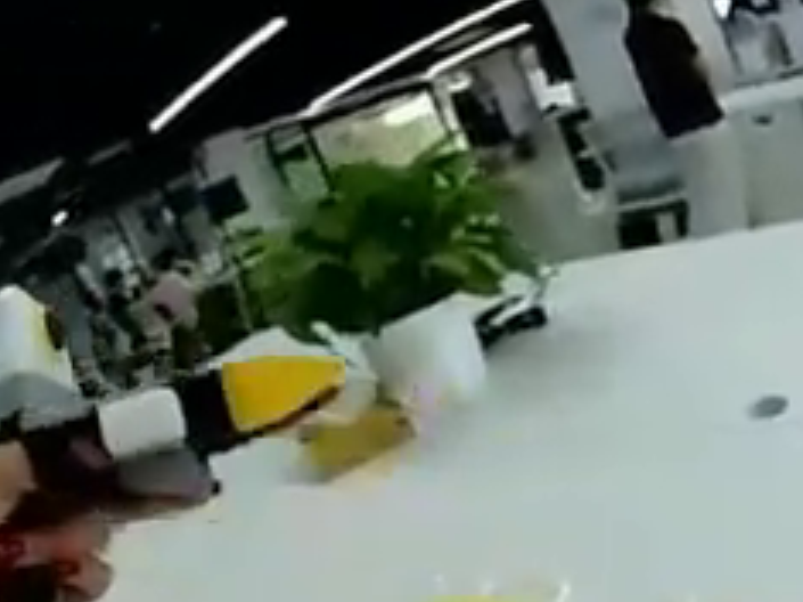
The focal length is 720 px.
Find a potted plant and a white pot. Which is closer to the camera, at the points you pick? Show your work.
Potted plant: at (377, 258), depth ~ 78.4 cm
White pot: at (432, 360), depth ~ 89.4 cm
Compare the depths: 78.4 < 89.4
Closer: potted plant
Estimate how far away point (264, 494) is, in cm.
89.7
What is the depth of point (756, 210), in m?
3.048
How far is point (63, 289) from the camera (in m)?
5.437
